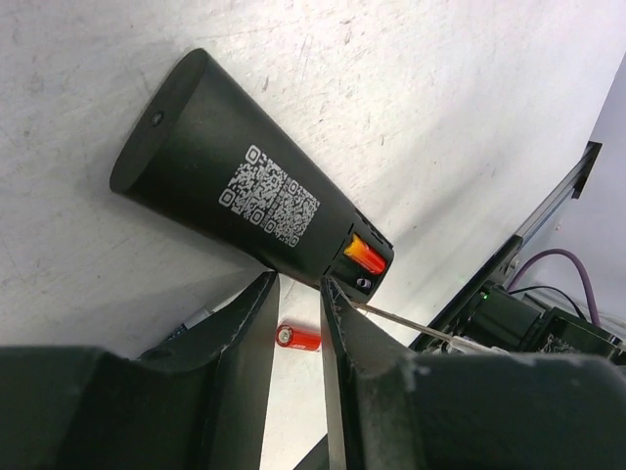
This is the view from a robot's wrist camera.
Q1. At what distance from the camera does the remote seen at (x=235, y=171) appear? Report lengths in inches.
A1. 4.0 in

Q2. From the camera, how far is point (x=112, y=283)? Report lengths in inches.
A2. 4.3 in

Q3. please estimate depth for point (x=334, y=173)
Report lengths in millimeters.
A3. 158 mm

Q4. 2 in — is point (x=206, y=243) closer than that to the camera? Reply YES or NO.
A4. NO

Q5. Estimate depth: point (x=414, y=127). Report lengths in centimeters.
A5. 18.5 cm

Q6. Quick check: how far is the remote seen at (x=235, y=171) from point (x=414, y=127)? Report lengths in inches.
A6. 4.5 in

